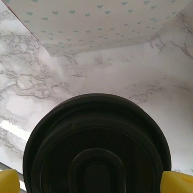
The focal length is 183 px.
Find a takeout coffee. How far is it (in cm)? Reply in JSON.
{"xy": [96, 135], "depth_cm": 9.3}
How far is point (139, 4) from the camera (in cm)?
10.9
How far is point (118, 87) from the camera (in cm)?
21.5
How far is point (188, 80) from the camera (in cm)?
21.3
